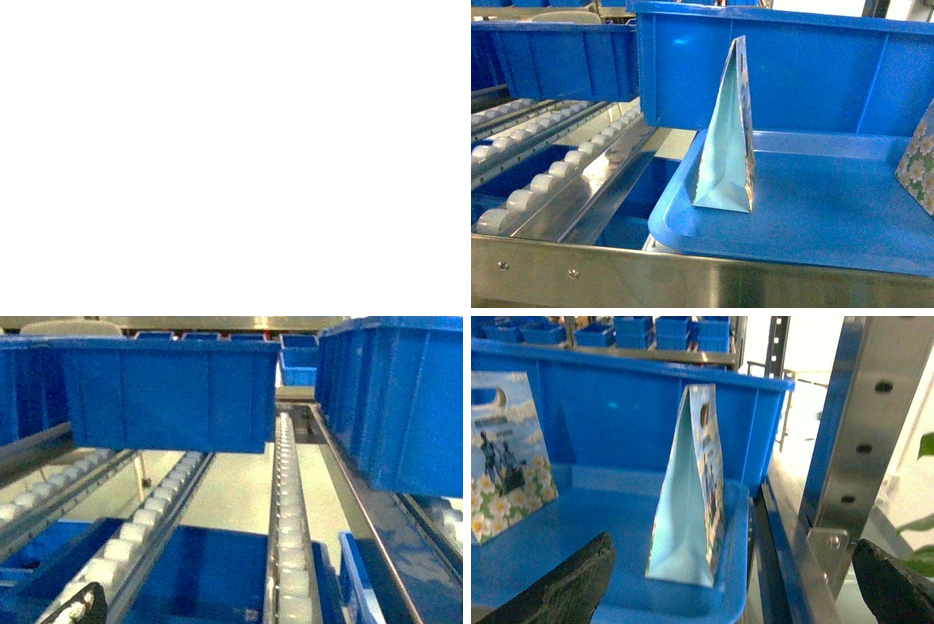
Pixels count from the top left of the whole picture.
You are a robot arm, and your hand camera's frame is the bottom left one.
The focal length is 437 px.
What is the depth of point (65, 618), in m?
0.083
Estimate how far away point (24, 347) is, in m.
0.629
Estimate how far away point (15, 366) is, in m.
0.624
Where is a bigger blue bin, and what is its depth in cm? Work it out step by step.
Position in the image: (447, 403)
Opposite edges: (442, 496), (456, 316)
Size in pixels = sqrt((456 - 442)**2 + (496 - 316)**2) = 181 px
Actual size ~ 17.0 cm
Distance from the camera = focal length * actual size / size in pixels = 437 * 17.0 / 181 = 41.0 cm
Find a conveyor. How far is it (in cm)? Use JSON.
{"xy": [287, 543], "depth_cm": 42.4}
